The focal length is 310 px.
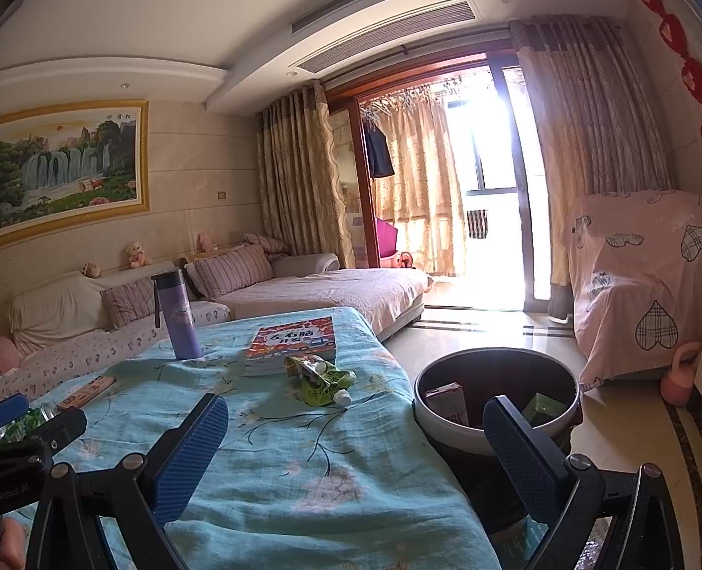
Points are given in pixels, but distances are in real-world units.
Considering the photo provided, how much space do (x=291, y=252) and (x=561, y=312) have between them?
2468 mm

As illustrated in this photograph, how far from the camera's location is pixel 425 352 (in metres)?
1.657

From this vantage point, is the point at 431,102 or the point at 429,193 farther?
the point at 429,193

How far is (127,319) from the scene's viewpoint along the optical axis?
167.6 cm

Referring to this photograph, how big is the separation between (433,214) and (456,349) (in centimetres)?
238.3

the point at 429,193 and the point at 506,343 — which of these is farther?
the point at 429,193

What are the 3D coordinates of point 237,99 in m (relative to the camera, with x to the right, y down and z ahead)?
(-1.117, -1.864, 2.491)

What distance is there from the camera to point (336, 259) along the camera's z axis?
264.1 centimetres

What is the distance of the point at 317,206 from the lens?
2730 mm

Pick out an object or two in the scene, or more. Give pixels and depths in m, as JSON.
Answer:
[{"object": "pouch", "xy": [320, 377], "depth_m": 0.403}, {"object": "green scrap", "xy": [543, 406], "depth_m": 0.282}, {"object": "carton", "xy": [449, 404], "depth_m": 0.331}, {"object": "round bin", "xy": [492, 374], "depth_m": 0.394}]

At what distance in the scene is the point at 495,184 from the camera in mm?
3149

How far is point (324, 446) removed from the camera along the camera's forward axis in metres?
0.287

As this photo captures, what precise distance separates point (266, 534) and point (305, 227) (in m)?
2.822

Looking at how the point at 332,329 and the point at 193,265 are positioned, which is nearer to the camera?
the point at 332,329

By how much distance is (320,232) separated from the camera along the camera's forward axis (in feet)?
9.111

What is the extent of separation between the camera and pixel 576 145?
144.1 centimetres

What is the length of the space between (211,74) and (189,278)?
6.139 feet

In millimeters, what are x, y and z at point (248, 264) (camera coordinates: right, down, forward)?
(-866, -181, 2510)
